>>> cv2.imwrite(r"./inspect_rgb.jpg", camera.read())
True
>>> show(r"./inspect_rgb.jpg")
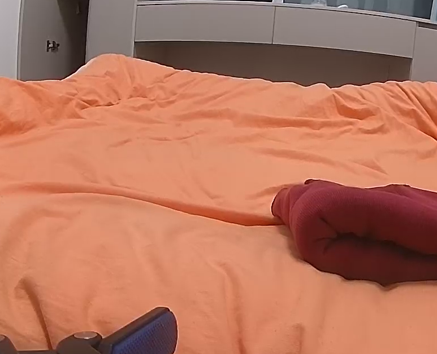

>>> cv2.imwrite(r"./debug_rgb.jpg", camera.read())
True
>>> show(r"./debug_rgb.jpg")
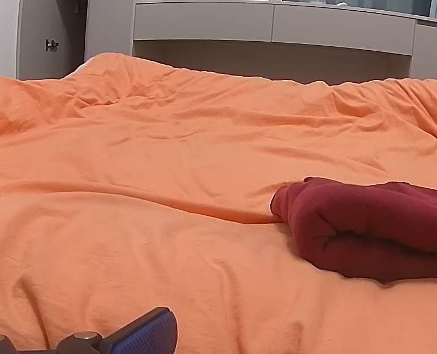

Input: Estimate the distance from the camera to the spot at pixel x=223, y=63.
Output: Estimated at 2159 millimetres.
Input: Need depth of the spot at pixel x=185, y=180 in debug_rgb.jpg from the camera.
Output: Maybe 628 millimetres.
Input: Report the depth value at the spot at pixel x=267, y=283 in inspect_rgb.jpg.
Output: Somewhere near 244 millimetres.
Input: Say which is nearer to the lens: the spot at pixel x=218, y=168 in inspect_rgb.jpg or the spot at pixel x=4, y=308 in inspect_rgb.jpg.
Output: The spot at pixel x=4, y=308 in inspect_rgb.jpg is closer to the camera.
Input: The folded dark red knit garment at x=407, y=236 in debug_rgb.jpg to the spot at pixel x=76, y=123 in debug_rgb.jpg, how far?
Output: About 863 millimetres.
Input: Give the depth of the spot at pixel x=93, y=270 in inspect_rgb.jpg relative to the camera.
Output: About 235 millimetres.
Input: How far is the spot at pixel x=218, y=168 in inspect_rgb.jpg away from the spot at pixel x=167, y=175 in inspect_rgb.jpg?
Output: About 92 millimetres.
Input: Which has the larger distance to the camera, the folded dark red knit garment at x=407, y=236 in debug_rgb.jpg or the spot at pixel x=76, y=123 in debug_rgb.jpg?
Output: The more distant is the spot at pixel x=76, y=123 in debug_rgb.jpg.
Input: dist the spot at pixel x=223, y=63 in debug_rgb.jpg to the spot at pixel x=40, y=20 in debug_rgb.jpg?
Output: Around 1060 millimetres, point to point.
